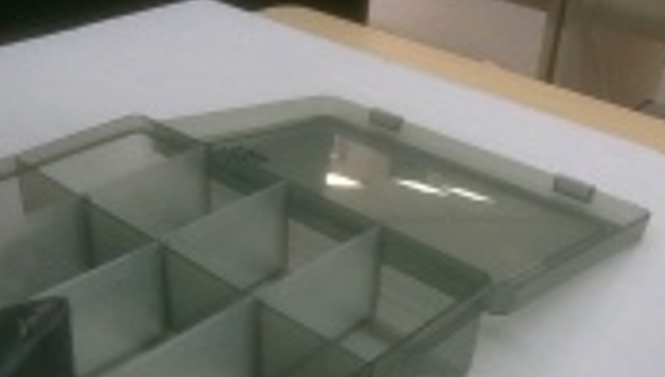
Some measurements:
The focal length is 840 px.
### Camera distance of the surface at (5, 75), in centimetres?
Its depth is about 53.6 centimetres.

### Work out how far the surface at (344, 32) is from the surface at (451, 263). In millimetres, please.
The distance is about 430 millimetres.

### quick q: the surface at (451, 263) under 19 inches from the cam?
Yes

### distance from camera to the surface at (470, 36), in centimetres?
Close to 246.5 centimetres.

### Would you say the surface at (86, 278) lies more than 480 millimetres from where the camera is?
No

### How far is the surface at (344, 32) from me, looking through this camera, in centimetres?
Its depth is about 69.4 centimetres.

